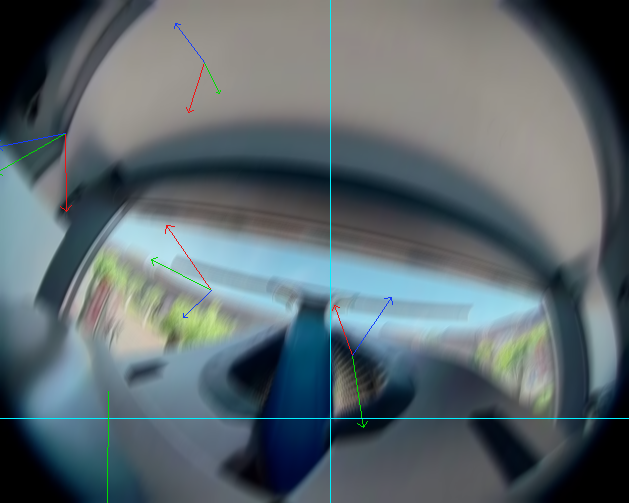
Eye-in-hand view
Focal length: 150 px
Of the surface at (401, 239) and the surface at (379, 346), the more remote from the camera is the surface at (401, 239).
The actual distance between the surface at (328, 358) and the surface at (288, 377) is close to 0.025 meters.
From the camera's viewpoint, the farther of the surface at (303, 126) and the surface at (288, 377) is the surface at (303, 126).
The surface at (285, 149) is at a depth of 0.183 meters.
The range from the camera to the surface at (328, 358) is 0.075 meters.
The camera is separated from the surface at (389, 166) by 0.174 meters.
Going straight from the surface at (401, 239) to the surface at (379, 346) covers 0.197 meters.
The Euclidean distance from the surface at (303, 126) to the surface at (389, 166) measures 0.128 meters.
